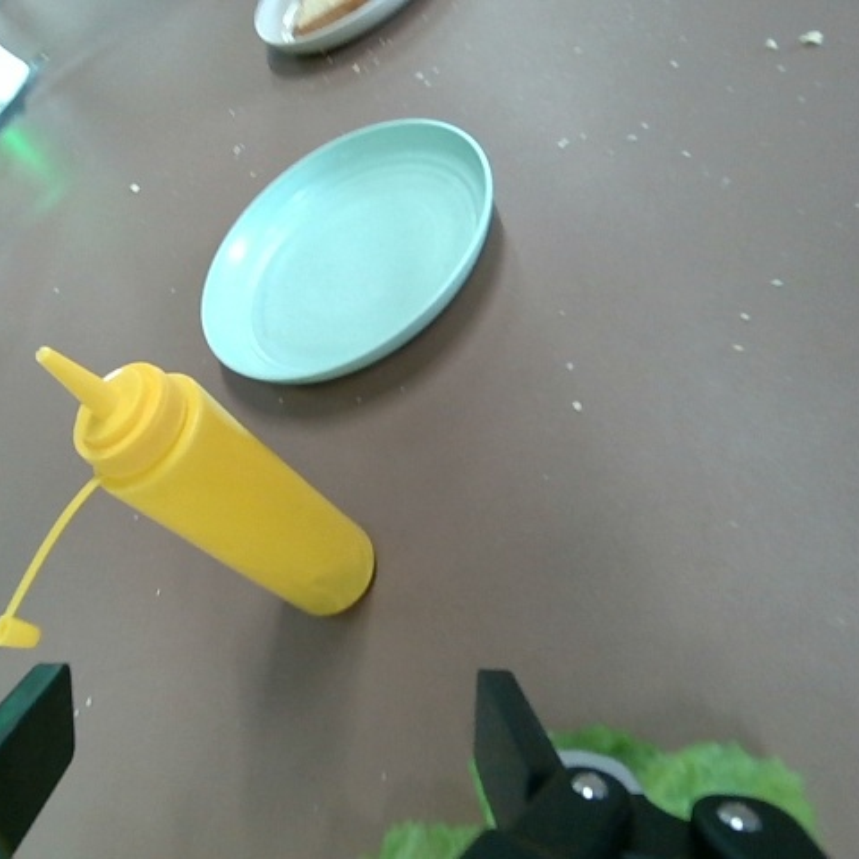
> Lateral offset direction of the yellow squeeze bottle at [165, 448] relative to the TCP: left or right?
left
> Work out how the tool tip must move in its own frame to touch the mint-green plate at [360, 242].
right 3.5 centimetres, then up 14.8 centimetres, then forward 29.6 centimetres
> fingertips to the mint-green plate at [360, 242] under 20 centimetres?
no
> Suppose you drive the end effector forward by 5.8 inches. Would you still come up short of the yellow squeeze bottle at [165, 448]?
no
